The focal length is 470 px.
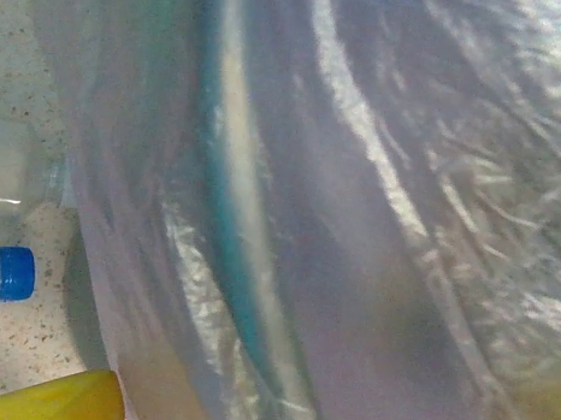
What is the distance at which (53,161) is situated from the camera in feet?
0.88

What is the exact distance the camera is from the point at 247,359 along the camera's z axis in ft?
0.20

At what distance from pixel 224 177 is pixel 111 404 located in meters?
0.06

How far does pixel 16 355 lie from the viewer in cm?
27.3

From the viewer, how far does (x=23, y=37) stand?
31.6 cm

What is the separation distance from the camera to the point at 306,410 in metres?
0.06

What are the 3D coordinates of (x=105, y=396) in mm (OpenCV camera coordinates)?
(-32, 35, 86)

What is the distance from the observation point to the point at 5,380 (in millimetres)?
267

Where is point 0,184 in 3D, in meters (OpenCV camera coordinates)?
(-0.143, -0.013, 0.243)

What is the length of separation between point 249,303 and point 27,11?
342 millimetres

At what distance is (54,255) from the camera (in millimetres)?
296

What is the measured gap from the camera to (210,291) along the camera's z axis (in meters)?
0.06

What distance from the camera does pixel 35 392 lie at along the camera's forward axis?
0.08 metres

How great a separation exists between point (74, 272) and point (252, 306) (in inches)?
10.72

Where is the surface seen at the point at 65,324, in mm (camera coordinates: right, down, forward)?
(-133, 71, 291)
